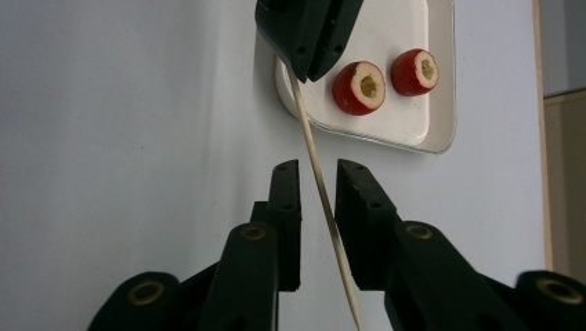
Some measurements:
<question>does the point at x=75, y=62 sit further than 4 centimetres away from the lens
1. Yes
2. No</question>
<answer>1.</answer>
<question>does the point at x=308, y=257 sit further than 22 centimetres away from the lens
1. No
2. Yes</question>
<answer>1.</answer>
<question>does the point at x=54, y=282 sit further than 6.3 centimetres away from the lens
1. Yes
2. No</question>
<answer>1.</answer>
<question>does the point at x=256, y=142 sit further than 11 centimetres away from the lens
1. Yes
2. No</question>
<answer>1.</answer>
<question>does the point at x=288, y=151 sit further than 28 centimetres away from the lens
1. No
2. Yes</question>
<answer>1.</answer>
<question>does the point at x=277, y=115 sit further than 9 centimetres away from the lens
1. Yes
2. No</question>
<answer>1.</answer>
